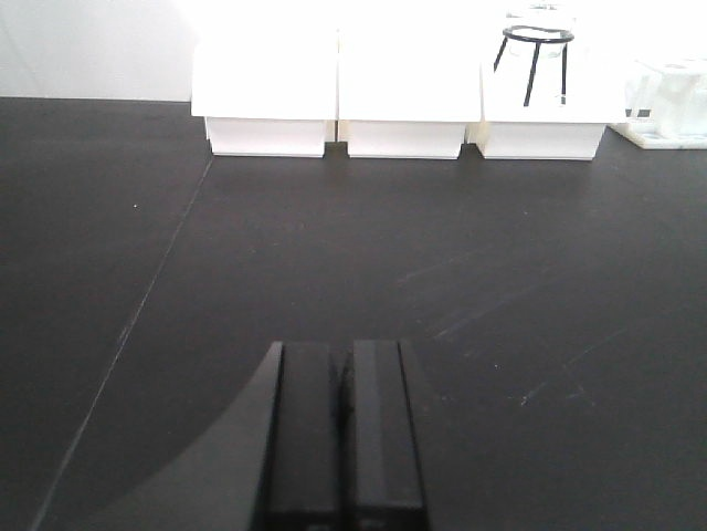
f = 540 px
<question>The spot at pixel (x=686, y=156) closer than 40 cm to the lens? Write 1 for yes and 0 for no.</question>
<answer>0</answer>
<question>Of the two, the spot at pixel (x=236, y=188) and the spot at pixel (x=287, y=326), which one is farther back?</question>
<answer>The spot at pixel (x=236, y=188)</answer>
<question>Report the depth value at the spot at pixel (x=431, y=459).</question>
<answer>7.7 cm</answer>
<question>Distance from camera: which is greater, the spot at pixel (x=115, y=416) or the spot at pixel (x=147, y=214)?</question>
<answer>The spot at pixel (x=147, y=214)</answer>
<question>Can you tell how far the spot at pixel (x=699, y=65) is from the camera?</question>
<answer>64.4 cm</answer>
